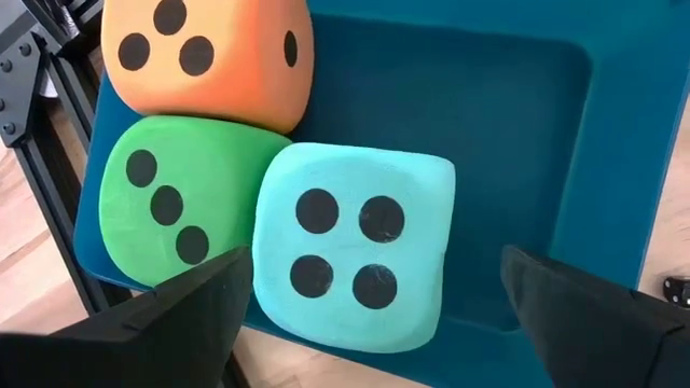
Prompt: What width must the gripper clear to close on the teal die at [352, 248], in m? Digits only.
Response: 0.073

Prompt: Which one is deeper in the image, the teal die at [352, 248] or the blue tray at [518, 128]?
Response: blue tray

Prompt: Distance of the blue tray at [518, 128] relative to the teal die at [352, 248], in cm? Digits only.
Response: 12.8

